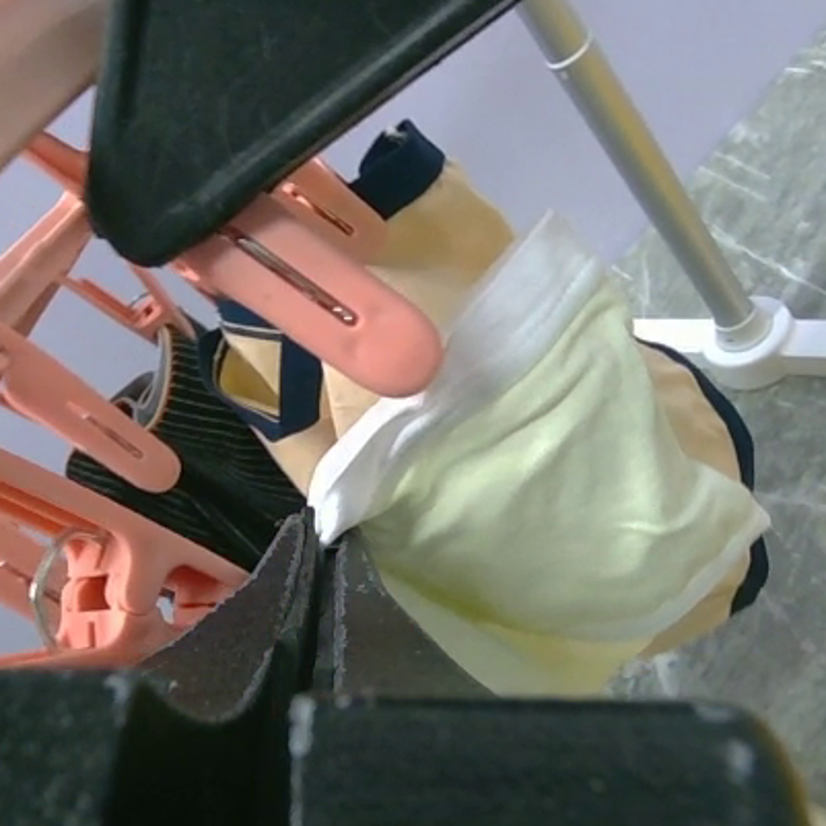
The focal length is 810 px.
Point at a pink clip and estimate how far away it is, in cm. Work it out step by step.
Position in the image: (42, 388)
Opposite edges: (44, 424), (75, 375)
Size in the image = sqrt((75 - 44)^2 + (424 - 375)^2) = 58 px
True size: about 1.8 cm
Distance from the camera = focal length * true size / size in the image = 810 * 1.8 / 58 = 25.1 cm
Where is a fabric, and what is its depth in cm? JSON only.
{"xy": [536, 511], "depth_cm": 15.3}
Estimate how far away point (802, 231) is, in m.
0.567
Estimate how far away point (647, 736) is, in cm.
3.2
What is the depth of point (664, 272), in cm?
62.9
